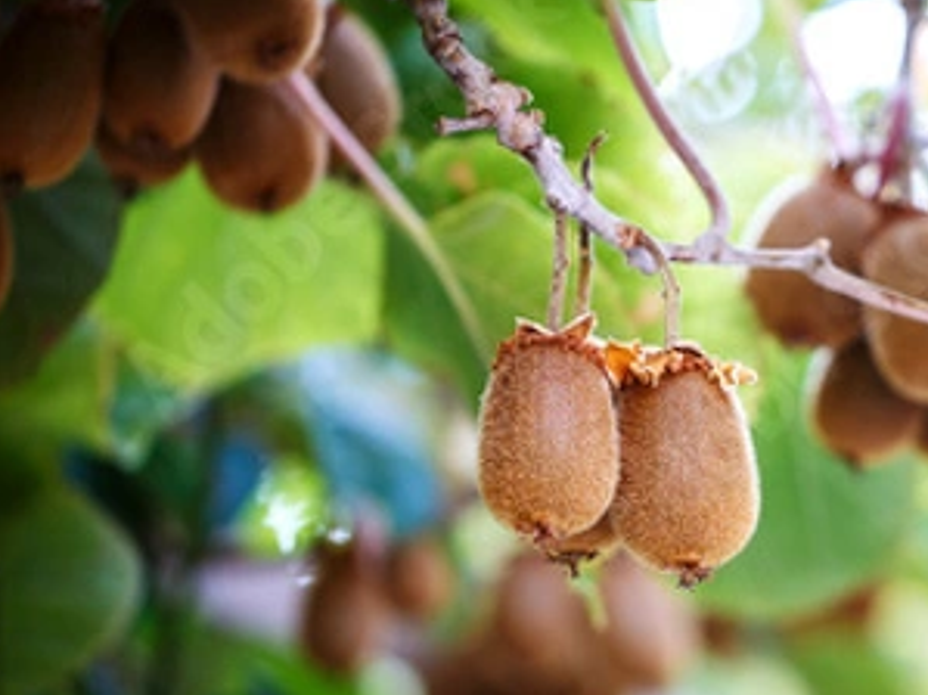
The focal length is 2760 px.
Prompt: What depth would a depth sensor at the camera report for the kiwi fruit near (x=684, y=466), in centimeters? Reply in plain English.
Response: About 74 cm from the camera.

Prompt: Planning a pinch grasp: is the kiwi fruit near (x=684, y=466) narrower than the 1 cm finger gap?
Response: no

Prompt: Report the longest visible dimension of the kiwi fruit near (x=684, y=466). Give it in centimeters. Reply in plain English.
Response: It comes to about 6 cm.

